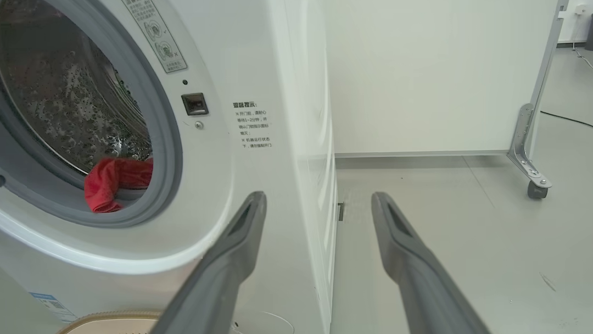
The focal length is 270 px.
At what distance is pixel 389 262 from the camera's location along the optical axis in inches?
3.30

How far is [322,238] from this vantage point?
1.387 feet

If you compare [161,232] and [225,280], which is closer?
[225,280]

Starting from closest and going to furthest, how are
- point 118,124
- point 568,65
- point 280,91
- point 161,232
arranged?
point 280,91 → point 161,232 → point 118,124 → point 568,65

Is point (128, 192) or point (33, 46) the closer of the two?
point (128, 192)

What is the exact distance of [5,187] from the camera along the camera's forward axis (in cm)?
37.1

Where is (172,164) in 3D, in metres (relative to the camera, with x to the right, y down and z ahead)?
(-0.136, -0.003, 0.303)

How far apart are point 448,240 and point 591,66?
2.016 meters

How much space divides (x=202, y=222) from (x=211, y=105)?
6.26 inches

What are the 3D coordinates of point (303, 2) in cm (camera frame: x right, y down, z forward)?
(0.9, -19.1, 31.6)

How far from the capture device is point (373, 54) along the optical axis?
74.9 cm

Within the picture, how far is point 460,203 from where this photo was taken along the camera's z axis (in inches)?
29.67

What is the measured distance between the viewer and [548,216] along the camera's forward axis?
2.176 feet

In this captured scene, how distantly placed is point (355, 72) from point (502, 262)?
1.979 ft

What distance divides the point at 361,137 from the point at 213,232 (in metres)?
0.661

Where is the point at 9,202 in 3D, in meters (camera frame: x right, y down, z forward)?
(-0.420, 0.052, 0.392)

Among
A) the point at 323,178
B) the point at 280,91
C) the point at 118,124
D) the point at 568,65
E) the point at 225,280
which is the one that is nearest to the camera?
the point at 225,280

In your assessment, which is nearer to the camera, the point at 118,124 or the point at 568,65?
the point at 118,124

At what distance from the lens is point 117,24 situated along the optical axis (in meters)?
0.238

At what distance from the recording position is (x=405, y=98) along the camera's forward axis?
79.9 centimetres

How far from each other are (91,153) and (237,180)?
0.411 metres

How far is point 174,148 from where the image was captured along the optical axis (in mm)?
293

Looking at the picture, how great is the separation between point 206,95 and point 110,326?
0.440m
